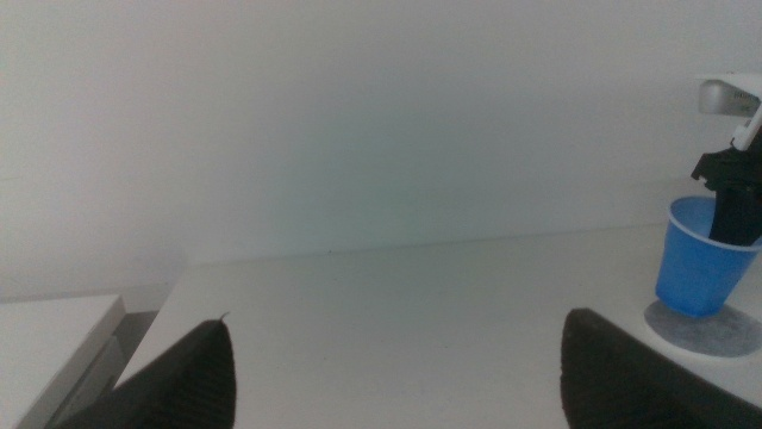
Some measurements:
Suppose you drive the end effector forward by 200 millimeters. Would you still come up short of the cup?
Yes
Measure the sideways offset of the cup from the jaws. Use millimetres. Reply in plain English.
248 millimeters to the right.
